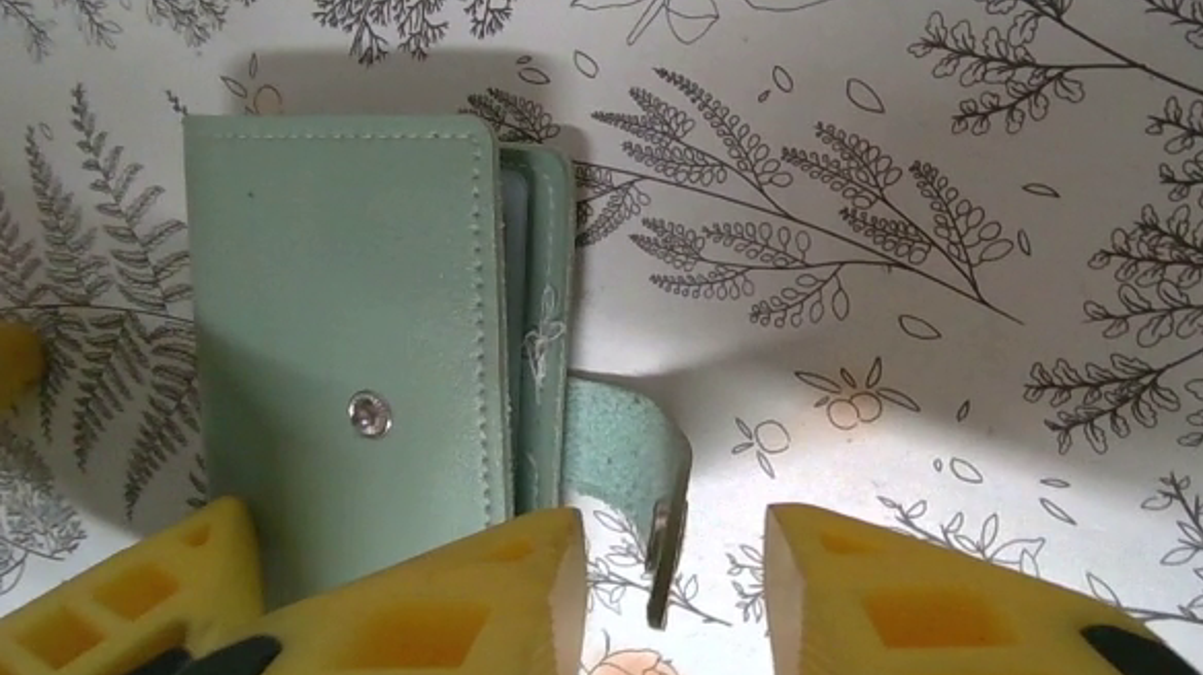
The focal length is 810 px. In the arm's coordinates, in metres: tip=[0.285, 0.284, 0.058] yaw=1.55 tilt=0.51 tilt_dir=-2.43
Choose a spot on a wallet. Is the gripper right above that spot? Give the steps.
Wallet: pixel (340, 340)
Where the gripper would land: (765, 430)
Gap right in the image ~ -0.070 m
Gap up in the image ~ 0.016 m
Image right, in the arm's axes = (cos(yaw), sin(yaw)) = (cos(1.55), sin(1.55)) = (0.021, 1.000)
Image up, in the arm's axes = (-sin(yaw), cos(yaw)) = (-1.000, 0.021)
Move = gap right * image right + gap up * image up = -0.070 * (0.021, 1.000) + 0.016 * (-1.000, 0.021) = (-0.017, -0.070) m
Goal = tip + move = (0.285, 0.284) + (-0.017, -0.070) = (0.268, 0.214) m
Length of the move = sqrt((-0.017)**2 + (-0.070)**2) = 0.072 m
Lined up (within 0.02 m)? 0.072 >= 0.02, so no
